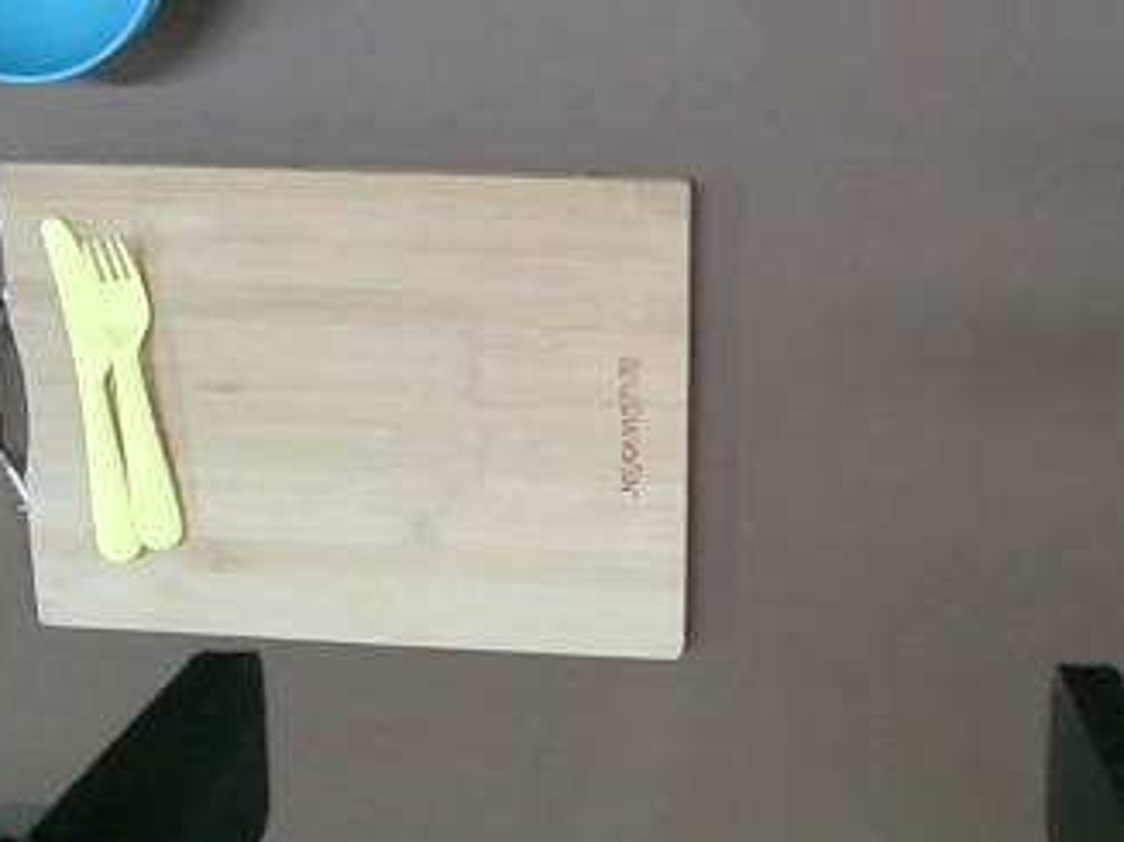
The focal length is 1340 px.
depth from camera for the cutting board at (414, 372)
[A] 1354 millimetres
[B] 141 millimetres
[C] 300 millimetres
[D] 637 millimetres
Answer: [D]
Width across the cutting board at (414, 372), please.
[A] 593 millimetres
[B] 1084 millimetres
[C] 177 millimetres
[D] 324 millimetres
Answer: [D]
